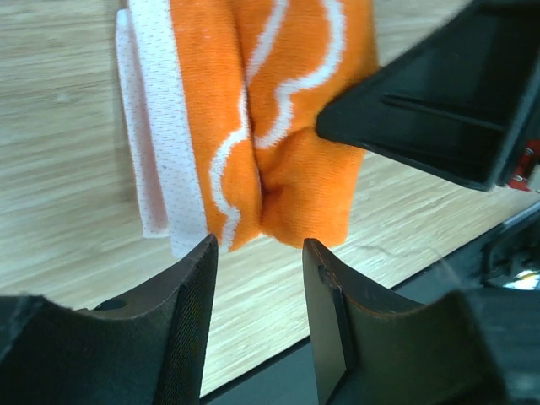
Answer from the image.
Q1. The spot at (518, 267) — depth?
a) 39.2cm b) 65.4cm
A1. a) 39.2cm

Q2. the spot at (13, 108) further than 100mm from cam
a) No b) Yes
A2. b) Yes

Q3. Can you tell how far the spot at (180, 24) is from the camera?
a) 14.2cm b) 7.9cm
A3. a) 14.2cm

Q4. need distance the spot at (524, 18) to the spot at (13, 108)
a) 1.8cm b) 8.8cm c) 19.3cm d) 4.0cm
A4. c) 19.3cm

